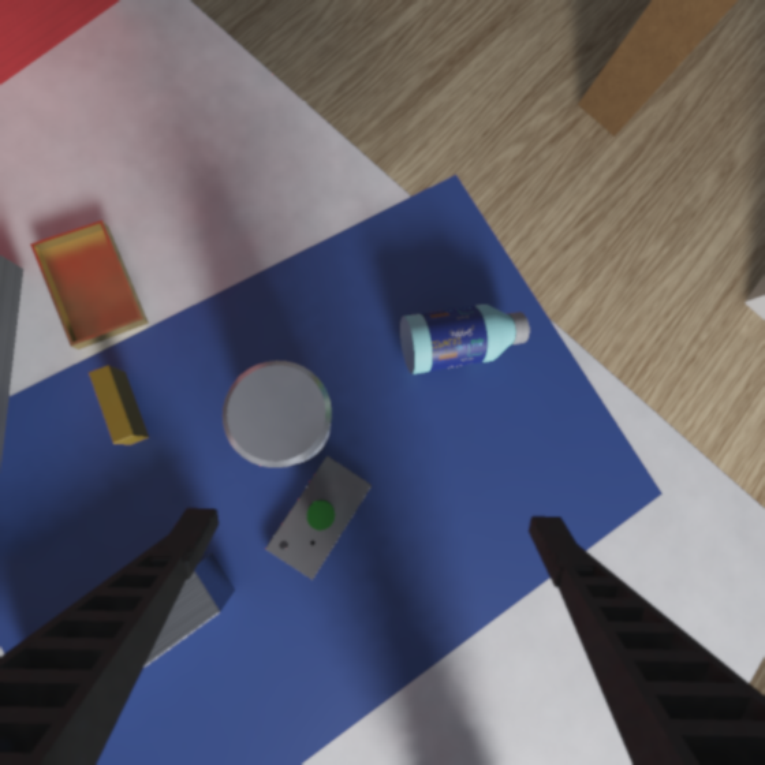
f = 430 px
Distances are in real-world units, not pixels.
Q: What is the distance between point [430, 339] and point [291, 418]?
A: around 5.8 inches
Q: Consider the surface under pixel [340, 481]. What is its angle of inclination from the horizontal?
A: around 0°
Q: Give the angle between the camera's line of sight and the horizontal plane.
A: around 78°
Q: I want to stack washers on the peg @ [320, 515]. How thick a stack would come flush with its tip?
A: around 0.5 inches
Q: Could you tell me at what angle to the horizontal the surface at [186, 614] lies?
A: around 0°
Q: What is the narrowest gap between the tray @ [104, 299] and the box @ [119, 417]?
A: around 1.4 inches
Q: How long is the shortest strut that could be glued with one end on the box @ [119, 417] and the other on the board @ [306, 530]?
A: around 5.6 inches
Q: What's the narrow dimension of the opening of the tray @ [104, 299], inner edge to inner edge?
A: around 2.3 inches
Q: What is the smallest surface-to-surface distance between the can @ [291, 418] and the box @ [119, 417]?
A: around 3.4 inches
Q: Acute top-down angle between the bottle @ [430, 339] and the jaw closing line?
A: around 12°
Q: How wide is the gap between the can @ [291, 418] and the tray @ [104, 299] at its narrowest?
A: around 4.9 inches
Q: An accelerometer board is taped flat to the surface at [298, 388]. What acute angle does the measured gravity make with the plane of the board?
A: around 90°
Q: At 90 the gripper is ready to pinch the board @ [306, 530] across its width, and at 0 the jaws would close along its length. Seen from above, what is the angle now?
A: around 58°
